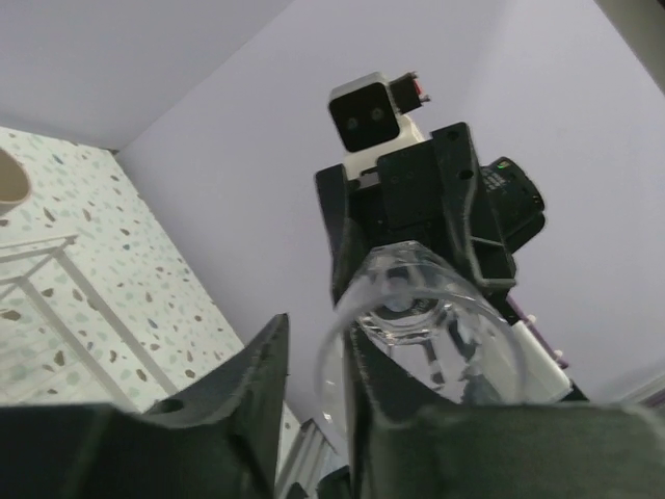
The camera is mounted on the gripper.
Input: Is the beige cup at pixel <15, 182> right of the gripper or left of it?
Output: Going by the photo, left.
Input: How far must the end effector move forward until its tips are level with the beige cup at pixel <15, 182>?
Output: Roughly 24.4 cm ahead of the tips.
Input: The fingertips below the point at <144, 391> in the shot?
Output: No.
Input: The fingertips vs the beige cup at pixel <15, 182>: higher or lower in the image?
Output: In the image, the fingertips appear lower than the beige cup at pixel <15, 182>.
